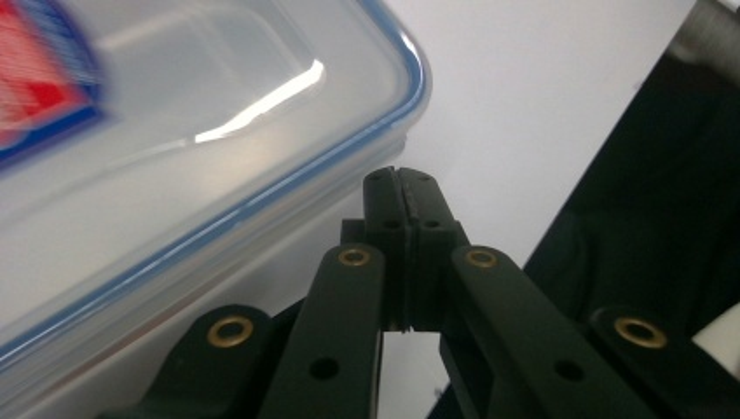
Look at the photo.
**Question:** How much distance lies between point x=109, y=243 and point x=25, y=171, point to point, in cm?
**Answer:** 4.5

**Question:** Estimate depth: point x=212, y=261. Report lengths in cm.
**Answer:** 13.8

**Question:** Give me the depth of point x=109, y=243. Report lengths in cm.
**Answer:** 14.0

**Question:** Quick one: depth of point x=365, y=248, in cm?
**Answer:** 8.3

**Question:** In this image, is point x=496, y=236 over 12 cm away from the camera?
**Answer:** yep

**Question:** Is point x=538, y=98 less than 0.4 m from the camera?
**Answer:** yep

